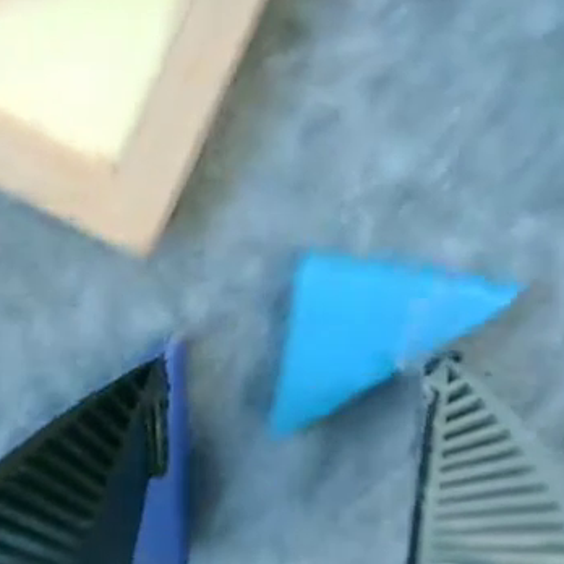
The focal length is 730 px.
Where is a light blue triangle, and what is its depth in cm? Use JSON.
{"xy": [371, 329], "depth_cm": 12.3}
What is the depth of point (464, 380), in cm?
11.3
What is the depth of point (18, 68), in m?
0.123
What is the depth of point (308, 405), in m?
0.129
